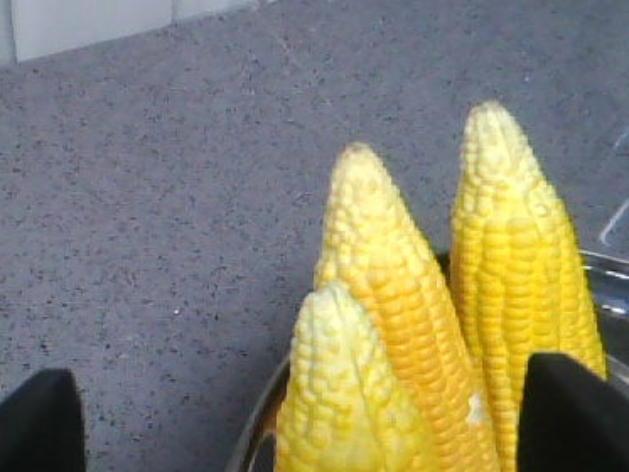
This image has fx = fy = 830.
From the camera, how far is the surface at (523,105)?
57 centimeters
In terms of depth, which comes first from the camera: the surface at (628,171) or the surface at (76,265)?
The surface at (76,265)
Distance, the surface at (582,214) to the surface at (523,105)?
10 centimeters
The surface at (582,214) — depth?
52 centimeters
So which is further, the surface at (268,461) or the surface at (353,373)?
The surface at (268,461)
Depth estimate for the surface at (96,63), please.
52 centimeters
